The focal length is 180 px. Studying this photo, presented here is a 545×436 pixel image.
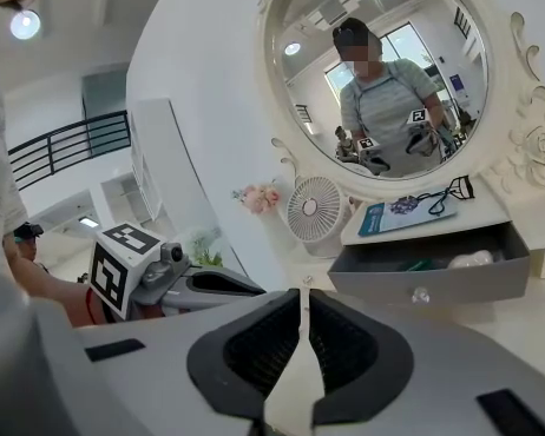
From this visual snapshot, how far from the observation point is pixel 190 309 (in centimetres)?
16.0

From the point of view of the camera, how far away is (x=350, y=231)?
28.5 centimetres

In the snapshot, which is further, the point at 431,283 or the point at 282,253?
the point at 282,253

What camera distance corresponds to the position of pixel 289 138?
0.434m

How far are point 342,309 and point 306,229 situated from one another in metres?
0.301

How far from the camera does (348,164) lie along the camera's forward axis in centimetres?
38.9

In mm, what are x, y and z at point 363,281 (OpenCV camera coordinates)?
(113, 83, 203)

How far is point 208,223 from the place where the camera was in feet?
3.555

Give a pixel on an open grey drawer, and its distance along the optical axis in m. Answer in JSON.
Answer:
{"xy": [432, 282], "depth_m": 0.139}

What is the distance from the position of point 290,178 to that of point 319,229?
0.220 metres

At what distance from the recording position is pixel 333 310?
79 mm

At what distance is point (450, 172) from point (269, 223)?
49.2 cm

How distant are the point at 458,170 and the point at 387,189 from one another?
14.3cm

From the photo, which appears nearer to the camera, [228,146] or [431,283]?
[431,283]

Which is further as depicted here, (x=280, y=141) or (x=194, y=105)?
(x=194, y=105)

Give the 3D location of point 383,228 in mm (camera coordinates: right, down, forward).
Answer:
(167, 18, 238)

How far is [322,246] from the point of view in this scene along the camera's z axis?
14.85 inches

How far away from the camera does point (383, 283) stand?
183 millimetres
